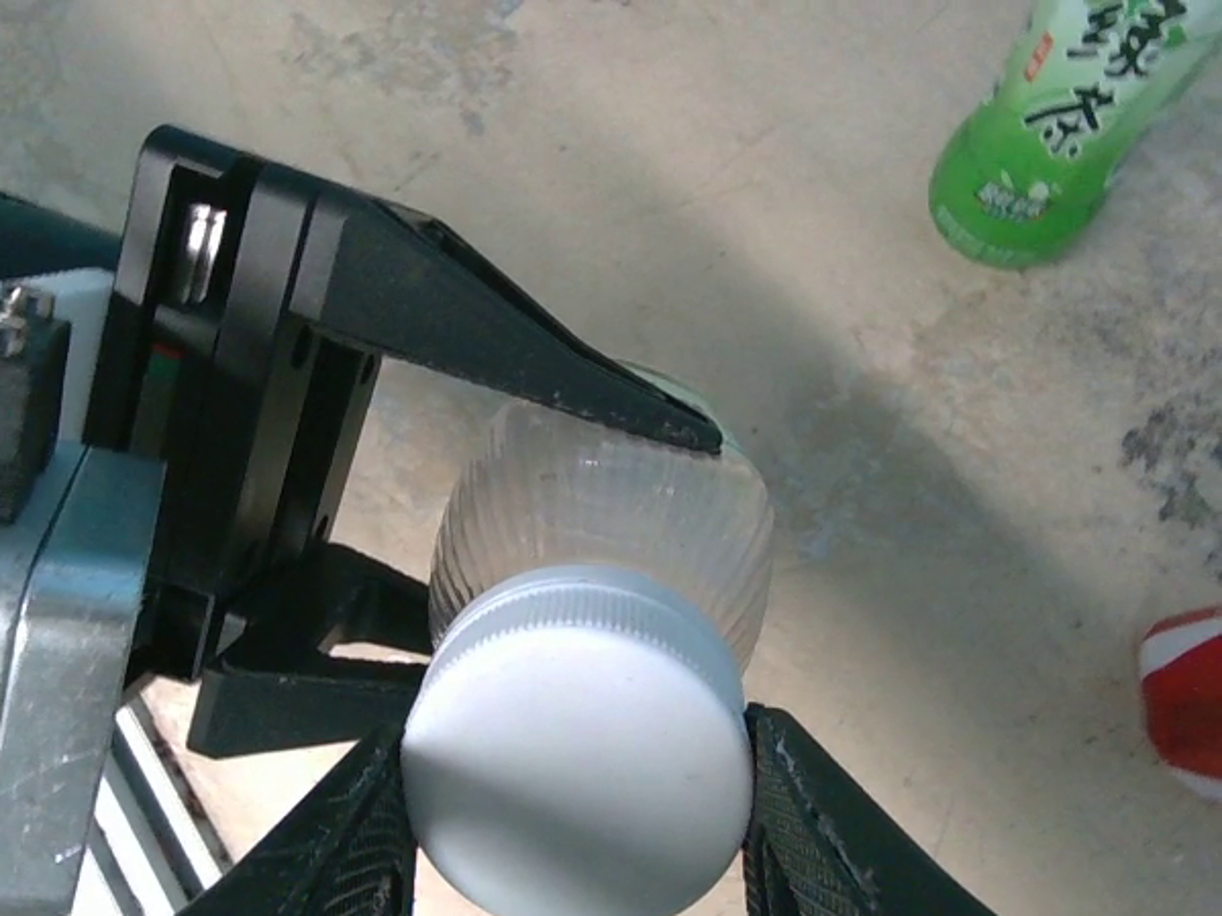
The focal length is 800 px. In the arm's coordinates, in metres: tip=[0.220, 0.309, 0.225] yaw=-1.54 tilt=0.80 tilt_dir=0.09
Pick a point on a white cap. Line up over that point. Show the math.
White cap: at (576, 766)
Where the gripper would land: (581, 757)
Error right in the picture ≈ 0.001 m
Error up in the picture ≈ -0.001 m
Picture right, in the arm's axes = (cos(yaw), sin(yaw)) = (cos(-1.54), sin(-1.54)) = (0.031, -1.000)
Picture up, in the arm's axes = (-sin(yaw), cos(yaw)) = (1.000, 0.031)
Move = error right * picture right + error up * picture up = 0.001 * (0.031, -1.000) + (-0.001) * (1.000, 0.031) = (-0.001, -0.001) m
Target = tip + move = (0.220, 0.309) + (-0.001, -0.001) = (0.219, 0.308) m
Distance to move = sqrt((-0.001)^2 + (-0.001)^2) = 0.001 m
Lined up before the move (within 0.02 m)? 0.001 < 0.02, so yes
